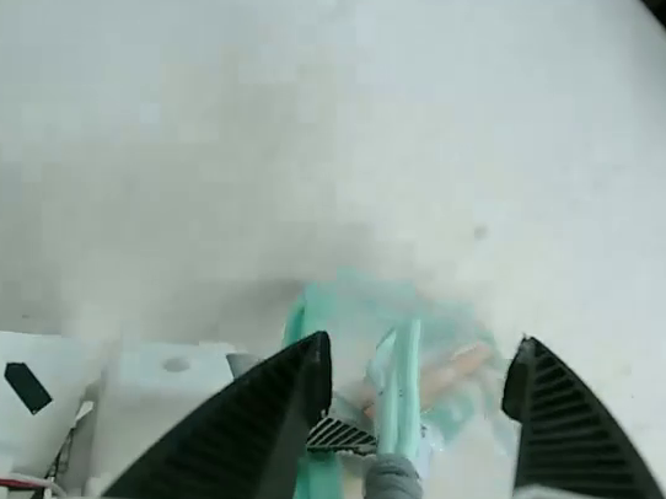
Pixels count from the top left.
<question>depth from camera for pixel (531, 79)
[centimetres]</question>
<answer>Around 39.5 centimetres.</answer>
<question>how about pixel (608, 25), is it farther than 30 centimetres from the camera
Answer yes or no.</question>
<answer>Yes</answer>
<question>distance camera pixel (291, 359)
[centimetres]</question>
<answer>Close to 12.0 centimetres.</answer>
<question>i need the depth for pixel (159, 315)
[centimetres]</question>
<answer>The camera is 33.0 centimetres from pixel (159, 315).</answer>
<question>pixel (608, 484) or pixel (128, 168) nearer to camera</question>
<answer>Pixel (608, 484) is nearer the lens.</answer>
